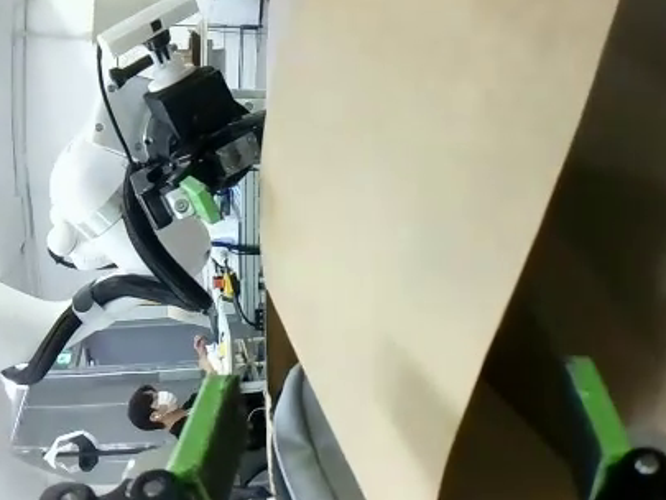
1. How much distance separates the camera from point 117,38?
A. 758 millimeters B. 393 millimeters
B
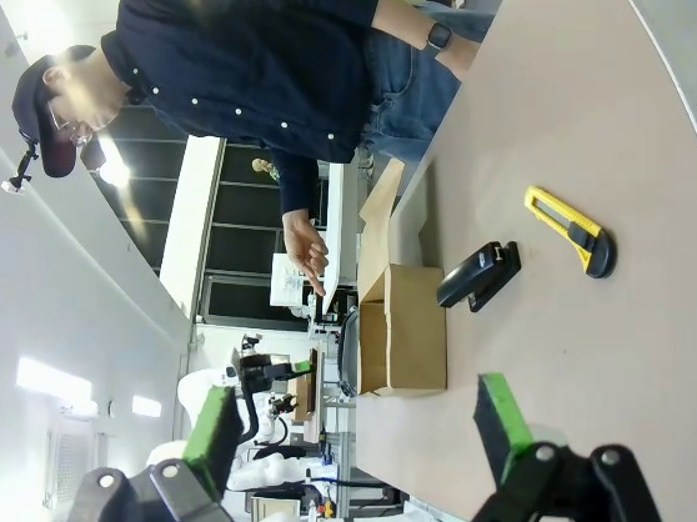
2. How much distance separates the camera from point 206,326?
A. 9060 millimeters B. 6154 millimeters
B
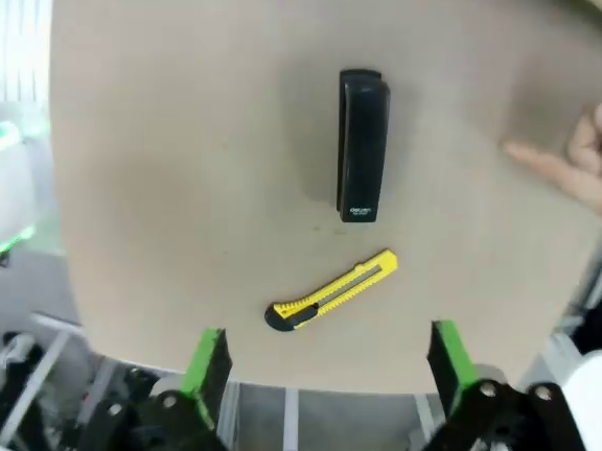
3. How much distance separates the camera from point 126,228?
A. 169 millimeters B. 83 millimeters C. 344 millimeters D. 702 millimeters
C
